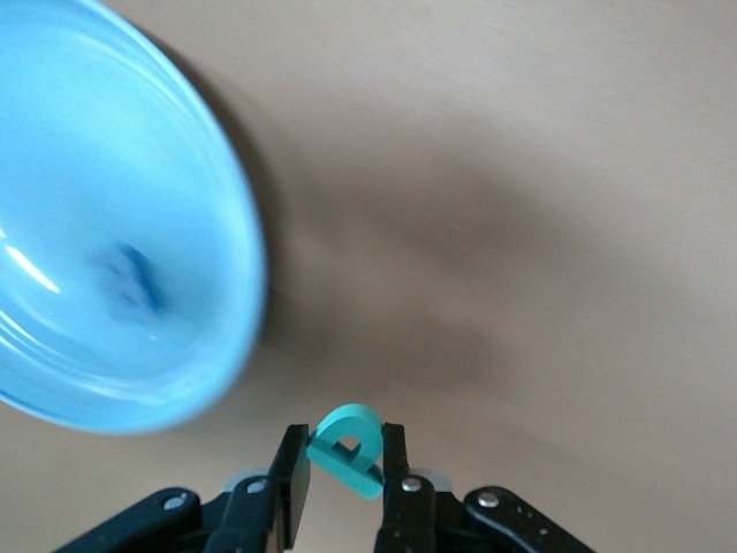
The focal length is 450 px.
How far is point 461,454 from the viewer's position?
0.746 ft

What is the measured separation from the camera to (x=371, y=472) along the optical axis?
0.158m

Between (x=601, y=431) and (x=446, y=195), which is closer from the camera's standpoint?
(x=446, y=195)

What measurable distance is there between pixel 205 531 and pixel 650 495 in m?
0.215

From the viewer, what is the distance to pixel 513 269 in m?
0.188

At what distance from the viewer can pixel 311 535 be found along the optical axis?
0.874ft

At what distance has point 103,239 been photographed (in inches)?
8.20

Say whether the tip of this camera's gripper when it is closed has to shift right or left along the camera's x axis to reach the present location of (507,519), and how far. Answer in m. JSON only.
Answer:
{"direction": "right", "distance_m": 0.041}

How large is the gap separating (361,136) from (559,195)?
0.268ft

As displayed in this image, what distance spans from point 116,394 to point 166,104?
5.86 inches

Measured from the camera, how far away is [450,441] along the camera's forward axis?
0.226 meters

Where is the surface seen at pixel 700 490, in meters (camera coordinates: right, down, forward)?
(0.158, 0.100, 0.212)

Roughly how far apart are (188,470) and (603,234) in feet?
0.839

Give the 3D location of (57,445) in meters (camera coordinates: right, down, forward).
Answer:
(-0.195, 0.101, 0.274)

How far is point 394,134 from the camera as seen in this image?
0.176 meters

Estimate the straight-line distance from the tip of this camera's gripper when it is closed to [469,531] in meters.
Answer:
0.068

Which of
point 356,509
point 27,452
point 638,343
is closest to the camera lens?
point 638,343

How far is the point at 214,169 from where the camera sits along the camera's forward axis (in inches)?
7.05

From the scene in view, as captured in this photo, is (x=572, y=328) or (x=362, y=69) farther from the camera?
(x=572, y=328)

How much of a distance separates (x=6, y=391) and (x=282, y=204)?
0.179m

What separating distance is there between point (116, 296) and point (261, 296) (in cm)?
7.3

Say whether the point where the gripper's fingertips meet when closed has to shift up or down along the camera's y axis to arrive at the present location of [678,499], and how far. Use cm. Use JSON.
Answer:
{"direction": "down", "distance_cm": 4.4}

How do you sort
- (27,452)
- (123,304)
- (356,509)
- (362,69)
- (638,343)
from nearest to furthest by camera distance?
1. (362,69)
2. (638,343)
3. (123,304)
4. (356,509)
5. (27,452)

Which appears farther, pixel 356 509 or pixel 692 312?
pixel 356 509

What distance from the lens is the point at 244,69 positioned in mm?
176

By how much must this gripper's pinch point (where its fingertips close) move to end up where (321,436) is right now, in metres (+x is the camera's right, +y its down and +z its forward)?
(-0.007, -0.009, -0.010)

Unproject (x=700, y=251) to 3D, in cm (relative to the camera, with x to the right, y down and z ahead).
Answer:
(12.9, -1.2, 17.3)
